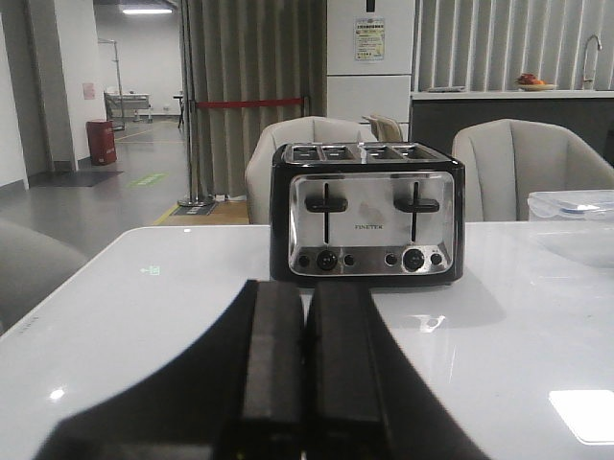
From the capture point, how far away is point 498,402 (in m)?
0.406

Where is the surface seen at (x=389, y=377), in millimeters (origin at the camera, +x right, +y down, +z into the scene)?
(14, 29, 80)

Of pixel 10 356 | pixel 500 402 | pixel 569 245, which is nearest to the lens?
pixel 500 402

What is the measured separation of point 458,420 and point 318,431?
1.198ft

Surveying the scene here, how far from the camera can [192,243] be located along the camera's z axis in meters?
0.815

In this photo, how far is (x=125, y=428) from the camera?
6.2 centimetres

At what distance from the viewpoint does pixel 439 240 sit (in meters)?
0.610

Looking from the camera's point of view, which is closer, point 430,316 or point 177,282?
point 430,316

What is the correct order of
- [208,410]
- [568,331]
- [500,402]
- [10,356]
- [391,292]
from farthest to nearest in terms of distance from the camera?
[391,292] → [568,331] → [10,356] → [500,402] → [208,410]

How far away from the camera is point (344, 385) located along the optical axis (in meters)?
0.077

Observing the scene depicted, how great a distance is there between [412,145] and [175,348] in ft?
1.502

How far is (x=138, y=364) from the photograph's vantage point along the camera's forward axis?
468 millimetres

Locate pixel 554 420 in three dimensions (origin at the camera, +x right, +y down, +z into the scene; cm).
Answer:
(20.1, 17.2, 38.5)

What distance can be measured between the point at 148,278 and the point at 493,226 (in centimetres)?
62.1

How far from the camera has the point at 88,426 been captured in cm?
6.3

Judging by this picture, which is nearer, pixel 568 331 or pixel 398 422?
pixel 398 422

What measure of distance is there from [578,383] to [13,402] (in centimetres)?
50.3

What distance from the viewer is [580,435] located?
36.7 centimetres

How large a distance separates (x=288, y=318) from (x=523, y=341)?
1.562 feet

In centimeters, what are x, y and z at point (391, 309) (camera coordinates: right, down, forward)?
(10.2, 12.2, 57.3)

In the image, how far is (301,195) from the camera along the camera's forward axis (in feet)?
1.947

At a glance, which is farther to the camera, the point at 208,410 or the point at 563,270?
the point at 563,270

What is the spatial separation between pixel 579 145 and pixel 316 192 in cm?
107.7
